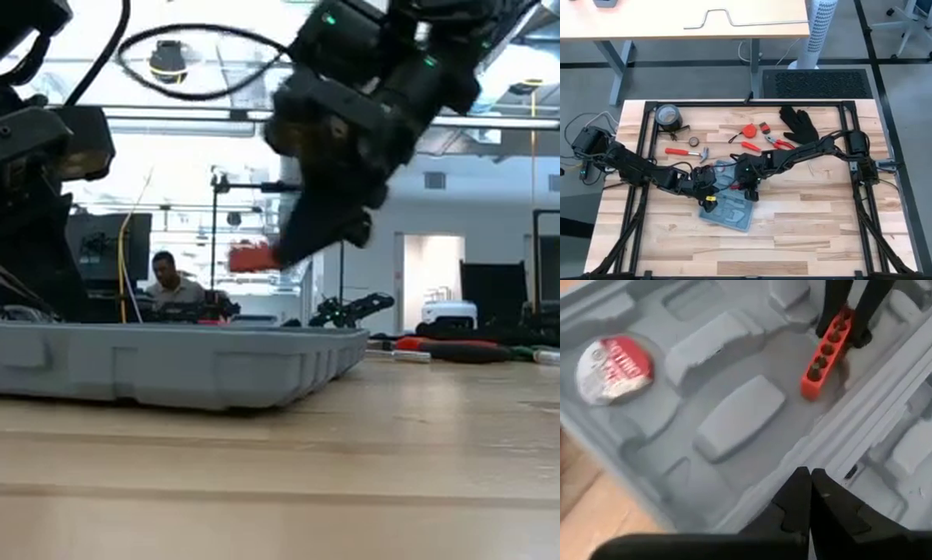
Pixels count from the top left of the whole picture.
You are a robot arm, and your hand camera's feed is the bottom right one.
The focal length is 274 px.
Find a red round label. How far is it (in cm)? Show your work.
Pixel: (614, 361)
Edge pixels: (577, 384), (647, 352)
Apparent span = √((647 - 577)² + (384 - 352)²) = 77 px
Real span ≈ 3.5 cm
Depth = focal length · real span / apparent span = 274 · 3.5 / 77 = 12.5 cm
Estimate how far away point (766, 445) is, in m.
0.139
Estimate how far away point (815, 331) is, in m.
0.156
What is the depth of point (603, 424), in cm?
12.2
